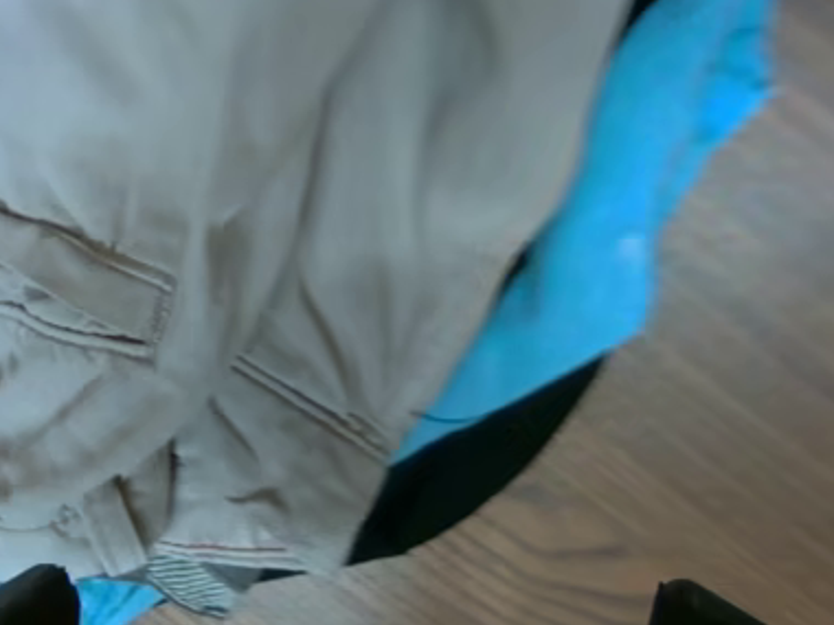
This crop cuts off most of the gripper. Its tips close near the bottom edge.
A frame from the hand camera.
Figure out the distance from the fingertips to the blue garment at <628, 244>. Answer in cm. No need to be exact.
Roughly 14cm.

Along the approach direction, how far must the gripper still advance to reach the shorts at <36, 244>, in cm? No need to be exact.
Roughly 10cm.

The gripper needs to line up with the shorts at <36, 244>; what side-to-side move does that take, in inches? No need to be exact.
Left 3in.

